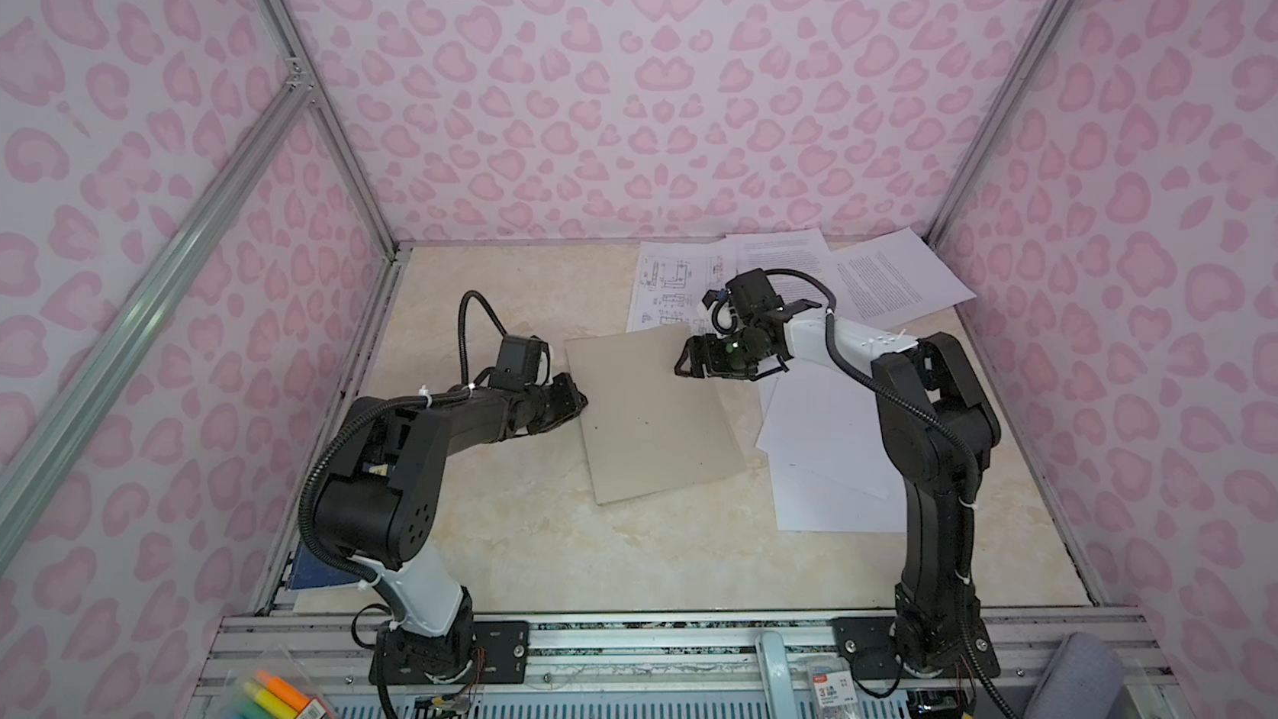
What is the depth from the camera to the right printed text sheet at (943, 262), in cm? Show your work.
Edge pixels: (909, 227), (977, 296)
Physical size ≈ 20.5 cm
Size in the image = √((977 - 909)² + (296 - 227)²) = 97 px
Focal length ≈ 570 px
Depth = focal length × physical size / size in the image = 570 × 20.5 / 97 = 120.5 cm
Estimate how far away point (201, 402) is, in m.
0.751
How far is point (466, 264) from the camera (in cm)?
120.3
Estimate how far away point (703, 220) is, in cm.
123.3
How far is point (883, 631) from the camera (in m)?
0.755
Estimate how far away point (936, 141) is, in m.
1.081
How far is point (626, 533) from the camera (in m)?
0.849
